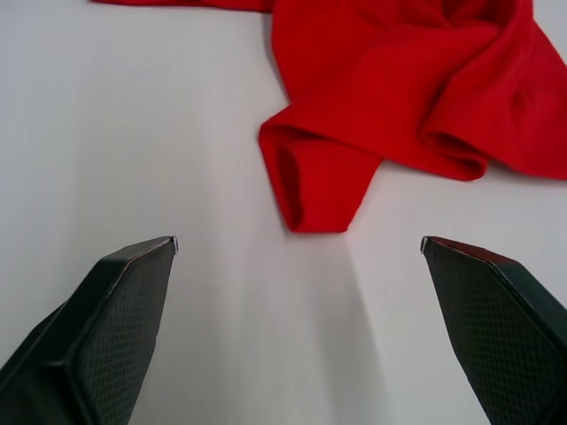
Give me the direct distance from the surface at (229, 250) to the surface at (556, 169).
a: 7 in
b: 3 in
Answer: a
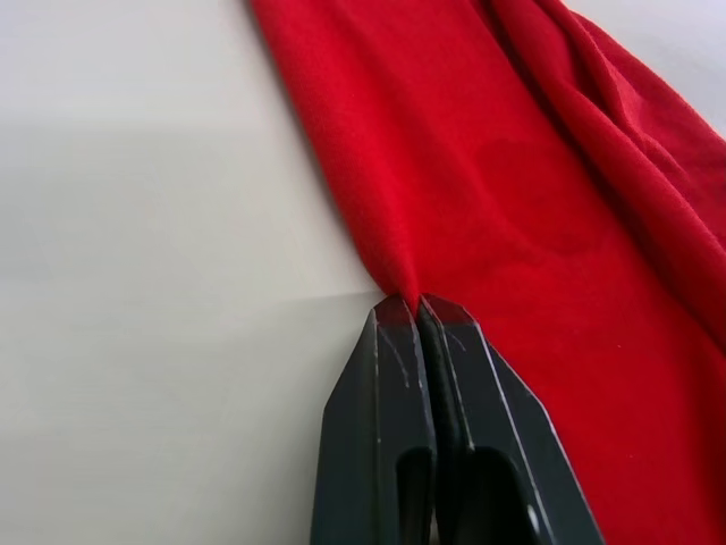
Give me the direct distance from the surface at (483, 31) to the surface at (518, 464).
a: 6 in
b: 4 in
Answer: a
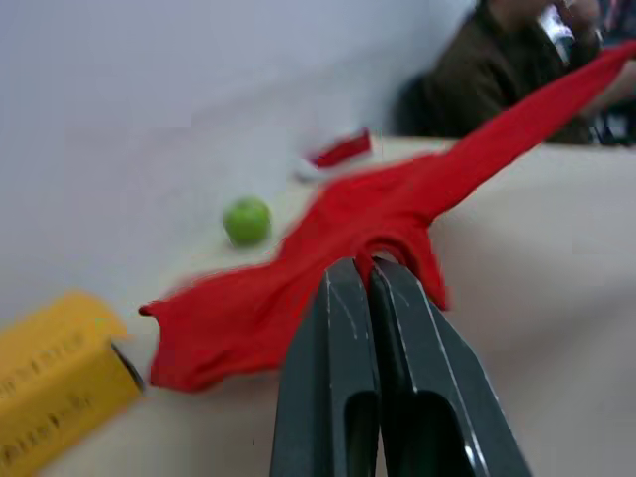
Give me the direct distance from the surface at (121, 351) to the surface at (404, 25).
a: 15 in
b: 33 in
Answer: b
